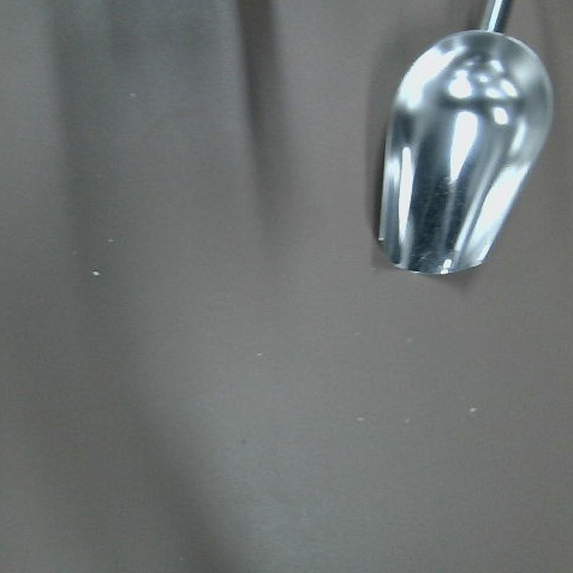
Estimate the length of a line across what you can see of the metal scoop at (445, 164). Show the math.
Physical size ~ 14.9 cm
Edge pixels: (395, 264), (511, 37)
Apparent size = sqrt((511 - 395)**2 + (264 - 37)**2) = 255 px
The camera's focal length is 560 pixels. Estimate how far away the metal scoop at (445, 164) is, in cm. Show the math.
Distance = focal length * physical size / apparent size = 560 * 14.9 / 255 = 32.7 cm
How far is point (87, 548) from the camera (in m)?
0.36
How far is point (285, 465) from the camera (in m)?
0.37
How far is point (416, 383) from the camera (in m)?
0.37
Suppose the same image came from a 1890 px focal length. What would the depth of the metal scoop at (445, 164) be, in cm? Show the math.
Distance = focal length * physical size / apparent size = 1890 * 14.9 / 255 = 110.4 cm
